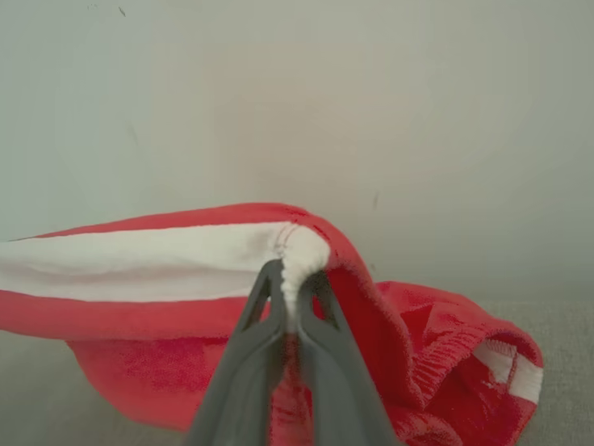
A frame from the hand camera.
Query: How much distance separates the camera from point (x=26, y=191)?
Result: Its depth is about 66.9 cm.
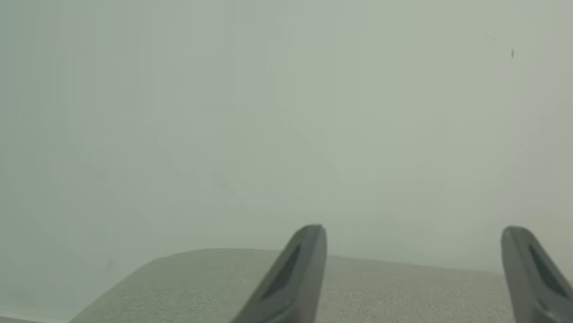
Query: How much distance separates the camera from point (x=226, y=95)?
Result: Its depth is about 68.4 cm.
